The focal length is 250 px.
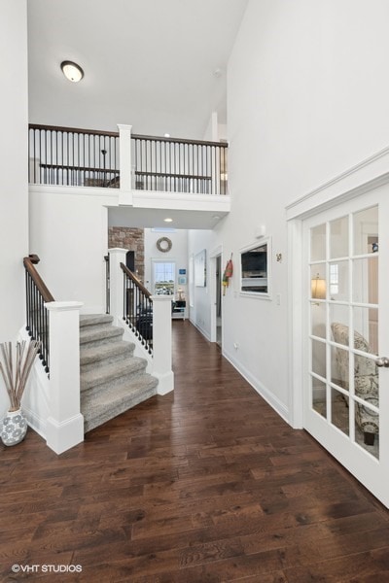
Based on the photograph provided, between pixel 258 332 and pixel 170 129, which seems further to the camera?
pixel 170 129

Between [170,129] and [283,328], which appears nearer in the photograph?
[283,328]

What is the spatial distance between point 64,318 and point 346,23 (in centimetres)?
296

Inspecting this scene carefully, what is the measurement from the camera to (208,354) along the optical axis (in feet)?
16.7

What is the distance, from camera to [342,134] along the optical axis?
179 centimetres

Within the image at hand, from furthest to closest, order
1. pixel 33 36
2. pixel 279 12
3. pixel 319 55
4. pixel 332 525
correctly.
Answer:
pixel 33 36 → pixel 279 12 → pixel 319 55 → pixel 332 525

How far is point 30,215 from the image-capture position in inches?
155

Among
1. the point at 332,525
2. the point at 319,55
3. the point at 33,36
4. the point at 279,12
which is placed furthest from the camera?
the point at 33,36

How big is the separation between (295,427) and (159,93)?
261 inches

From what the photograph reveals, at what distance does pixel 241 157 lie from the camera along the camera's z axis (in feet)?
12.7

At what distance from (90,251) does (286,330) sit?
3.31 m

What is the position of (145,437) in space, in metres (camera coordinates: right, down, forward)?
(-0.45, 1.34, 2.31)

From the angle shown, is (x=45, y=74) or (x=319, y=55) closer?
(x=319, y=55)

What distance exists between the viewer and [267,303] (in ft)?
9.86

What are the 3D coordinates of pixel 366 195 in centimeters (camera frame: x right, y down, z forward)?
(114, -63, 168)

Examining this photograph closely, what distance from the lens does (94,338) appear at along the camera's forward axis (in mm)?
3162

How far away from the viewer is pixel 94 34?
423 centimetres

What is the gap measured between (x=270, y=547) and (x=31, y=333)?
8.82ft

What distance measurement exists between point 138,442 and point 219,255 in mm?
4107

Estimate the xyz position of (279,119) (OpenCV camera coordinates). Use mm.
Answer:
(892, -1809, 2658)

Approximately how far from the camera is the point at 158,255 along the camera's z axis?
32.7 feet

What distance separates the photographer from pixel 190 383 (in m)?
3.59

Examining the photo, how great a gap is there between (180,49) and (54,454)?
617cm
